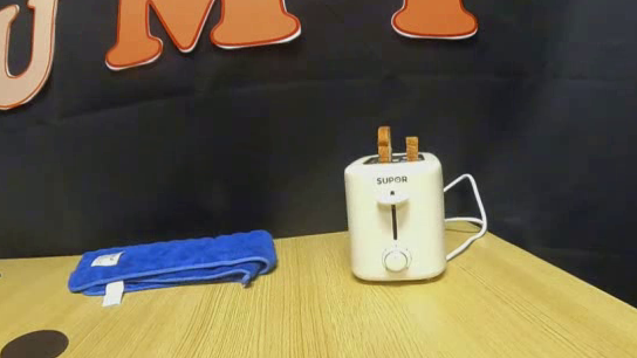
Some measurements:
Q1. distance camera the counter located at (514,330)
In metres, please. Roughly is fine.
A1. 0.29 m

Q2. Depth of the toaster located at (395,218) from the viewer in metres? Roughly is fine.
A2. 0.44 m

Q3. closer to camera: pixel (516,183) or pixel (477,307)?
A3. Pixel (477,307)

